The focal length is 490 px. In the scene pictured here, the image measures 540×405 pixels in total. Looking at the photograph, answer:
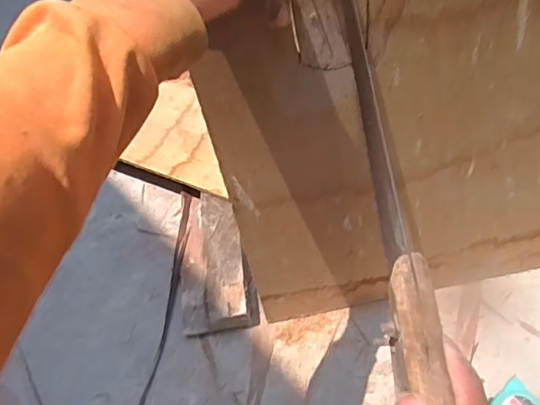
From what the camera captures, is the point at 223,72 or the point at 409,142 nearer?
the point at 223,72

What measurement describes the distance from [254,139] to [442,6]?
0.21 metres

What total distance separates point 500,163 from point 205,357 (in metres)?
0.49

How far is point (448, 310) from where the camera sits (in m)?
0.72

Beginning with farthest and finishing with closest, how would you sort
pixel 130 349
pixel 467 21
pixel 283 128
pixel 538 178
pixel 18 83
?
pixel 130 349 → pixel 538 178 → pixel 283 128 → pixel 467 21 → pixel 18 83

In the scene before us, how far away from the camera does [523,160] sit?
54.9 centimetres

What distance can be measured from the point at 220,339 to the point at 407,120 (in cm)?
44.1

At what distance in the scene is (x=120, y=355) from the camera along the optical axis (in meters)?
0.76

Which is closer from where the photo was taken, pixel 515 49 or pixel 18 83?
pixel 18 83

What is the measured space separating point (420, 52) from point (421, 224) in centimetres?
26.0

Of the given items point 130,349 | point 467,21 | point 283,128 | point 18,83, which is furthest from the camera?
point 130,349

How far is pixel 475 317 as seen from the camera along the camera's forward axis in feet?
2.34

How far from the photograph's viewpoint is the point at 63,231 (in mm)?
243

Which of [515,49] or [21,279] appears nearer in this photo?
[21,279]

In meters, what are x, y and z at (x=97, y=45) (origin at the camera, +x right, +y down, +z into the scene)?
(-0.075, -0.072, 0.240)

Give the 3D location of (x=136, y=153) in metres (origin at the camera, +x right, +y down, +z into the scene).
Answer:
(-0.213, -0.084, 0.875)

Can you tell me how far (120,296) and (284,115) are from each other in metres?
0.47

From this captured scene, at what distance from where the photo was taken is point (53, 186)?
0.23 m

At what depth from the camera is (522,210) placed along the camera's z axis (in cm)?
61.7

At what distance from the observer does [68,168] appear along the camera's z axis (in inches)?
9.05

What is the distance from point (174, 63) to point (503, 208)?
1.639 feet

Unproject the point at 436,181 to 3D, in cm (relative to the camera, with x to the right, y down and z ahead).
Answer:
(19.9, -2.5, 55.5)

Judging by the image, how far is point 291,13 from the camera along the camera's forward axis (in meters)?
0.39
